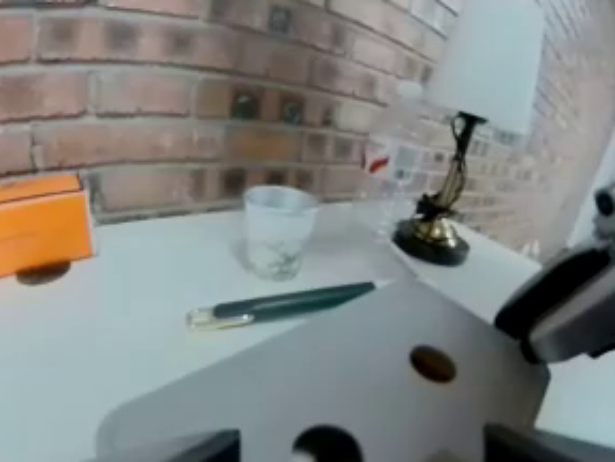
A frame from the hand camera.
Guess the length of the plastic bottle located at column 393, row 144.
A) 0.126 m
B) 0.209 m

B) 0.209 m

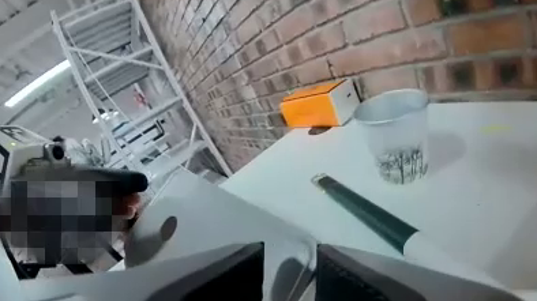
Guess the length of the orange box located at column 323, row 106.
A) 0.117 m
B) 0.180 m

B) 0.180 m

